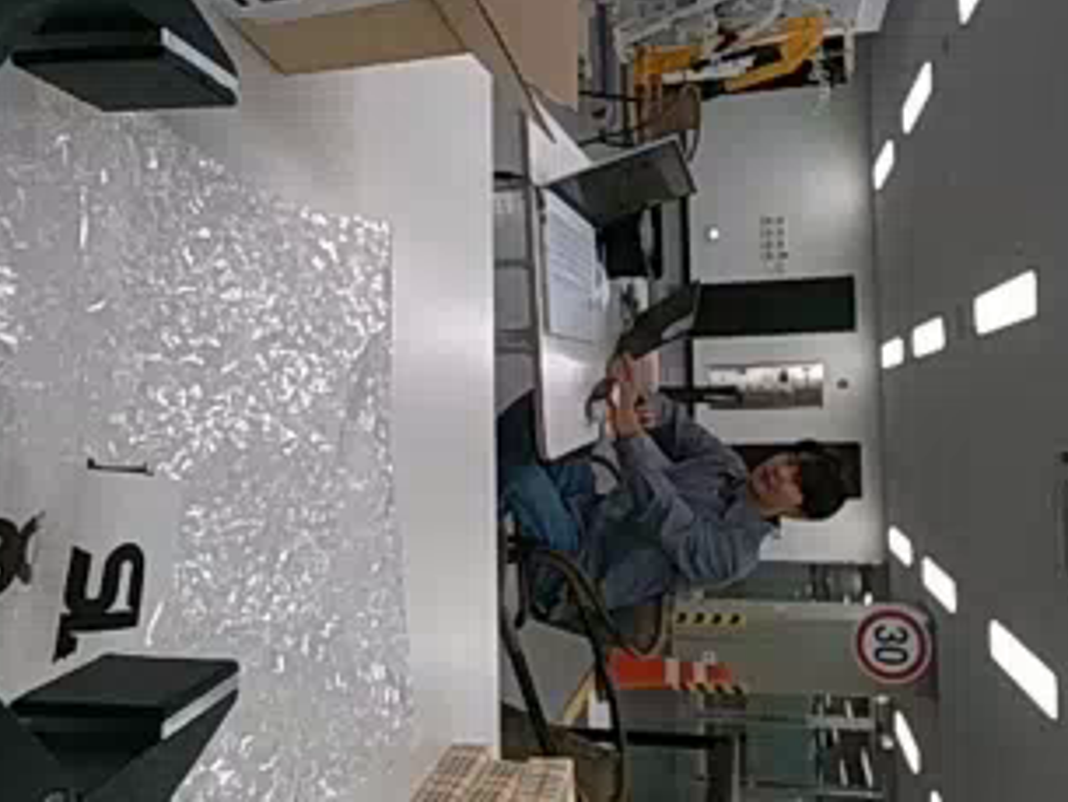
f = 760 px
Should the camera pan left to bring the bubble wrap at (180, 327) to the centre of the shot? yes
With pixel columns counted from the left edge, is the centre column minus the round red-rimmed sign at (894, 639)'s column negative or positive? negative
